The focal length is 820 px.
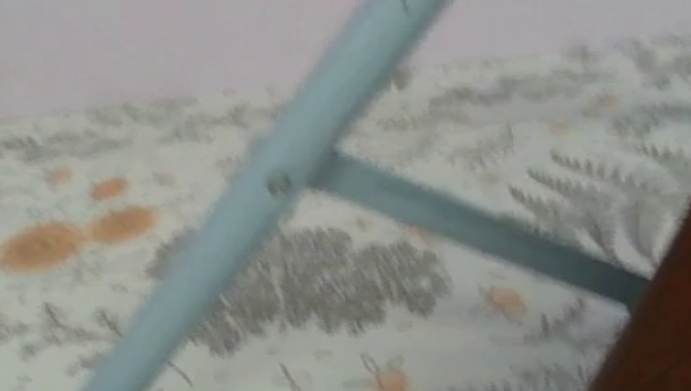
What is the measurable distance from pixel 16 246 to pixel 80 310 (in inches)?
2.69

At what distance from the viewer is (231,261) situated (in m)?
0.173

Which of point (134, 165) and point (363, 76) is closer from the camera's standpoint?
point (363, 76)

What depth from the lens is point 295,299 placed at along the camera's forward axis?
32.8 centimetres

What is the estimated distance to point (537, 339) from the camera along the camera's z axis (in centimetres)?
30.0

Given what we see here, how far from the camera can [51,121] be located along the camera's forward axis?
0.491 m

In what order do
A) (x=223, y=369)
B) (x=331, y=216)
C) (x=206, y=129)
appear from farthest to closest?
(x=206, y=129) > (x=331, y=216) > (x=223, y=369)

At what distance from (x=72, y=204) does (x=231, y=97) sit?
134 millimetres

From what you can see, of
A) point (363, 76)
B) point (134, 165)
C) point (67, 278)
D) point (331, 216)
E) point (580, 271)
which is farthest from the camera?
point (134, 165)

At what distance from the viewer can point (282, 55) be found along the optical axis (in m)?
0.499

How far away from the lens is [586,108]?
1.469ft

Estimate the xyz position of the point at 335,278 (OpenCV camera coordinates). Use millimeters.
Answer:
(-5, 34, 338)

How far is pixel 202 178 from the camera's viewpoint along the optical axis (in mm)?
417

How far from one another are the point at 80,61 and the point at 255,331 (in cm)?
25.4

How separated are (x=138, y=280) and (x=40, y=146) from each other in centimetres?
16.2

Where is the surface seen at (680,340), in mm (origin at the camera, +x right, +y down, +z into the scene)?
(51, 22, 131)

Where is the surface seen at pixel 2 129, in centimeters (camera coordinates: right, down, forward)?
(-21.4, -4.1, 49.0)

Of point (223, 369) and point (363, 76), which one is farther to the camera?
point (223, 369)

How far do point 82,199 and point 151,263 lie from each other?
0.077m

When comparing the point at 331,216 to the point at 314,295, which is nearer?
the point at 314,295

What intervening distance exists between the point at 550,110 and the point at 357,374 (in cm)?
21.8

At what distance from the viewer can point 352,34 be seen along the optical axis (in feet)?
0.505

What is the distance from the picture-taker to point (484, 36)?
50.5 cm
